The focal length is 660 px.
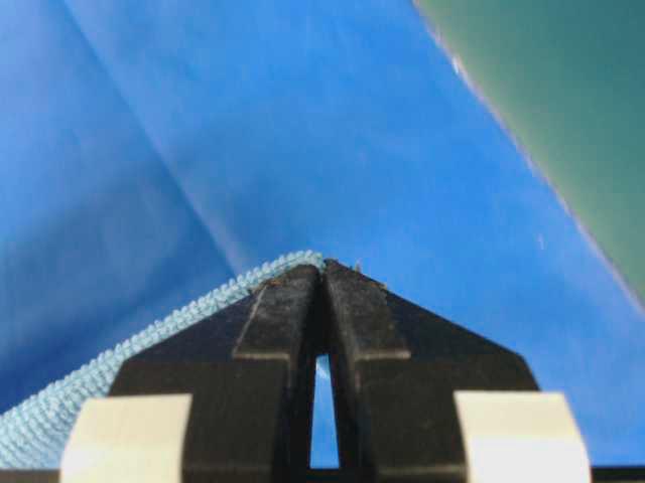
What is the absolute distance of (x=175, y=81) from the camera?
0.351 m

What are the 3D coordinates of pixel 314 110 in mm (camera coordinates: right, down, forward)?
(-2, -76, 352)

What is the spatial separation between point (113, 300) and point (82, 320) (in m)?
0.017

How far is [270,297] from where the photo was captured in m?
0.117

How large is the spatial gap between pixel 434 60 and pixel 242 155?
0.120 metres

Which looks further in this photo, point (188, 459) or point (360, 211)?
point (360, 211)

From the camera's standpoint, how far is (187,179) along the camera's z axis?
0.338 m

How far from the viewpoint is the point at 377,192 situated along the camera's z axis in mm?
341

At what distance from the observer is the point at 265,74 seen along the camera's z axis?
356mm

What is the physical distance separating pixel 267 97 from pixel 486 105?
11.9cm

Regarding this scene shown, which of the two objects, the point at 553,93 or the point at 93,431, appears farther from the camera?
the point at 553,93

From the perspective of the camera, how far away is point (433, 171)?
346 mm

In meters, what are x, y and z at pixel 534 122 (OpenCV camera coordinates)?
(0.118, -0.071, 0.358)

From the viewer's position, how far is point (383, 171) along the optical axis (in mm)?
345

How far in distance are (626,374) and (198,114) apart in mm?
257

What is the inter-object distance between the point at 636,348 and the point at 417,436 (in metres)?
0.301

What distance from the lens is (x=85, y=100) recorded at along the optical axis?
34.5cm

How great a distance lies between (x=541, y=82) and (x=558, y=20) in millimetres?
42

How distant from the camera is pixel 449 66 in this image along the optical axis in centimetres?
36.3

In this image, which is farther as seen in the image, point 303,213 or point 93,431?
point 303,213

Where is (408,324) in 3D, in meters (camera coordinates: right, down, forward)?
(0.014, 0.011, 0.099)
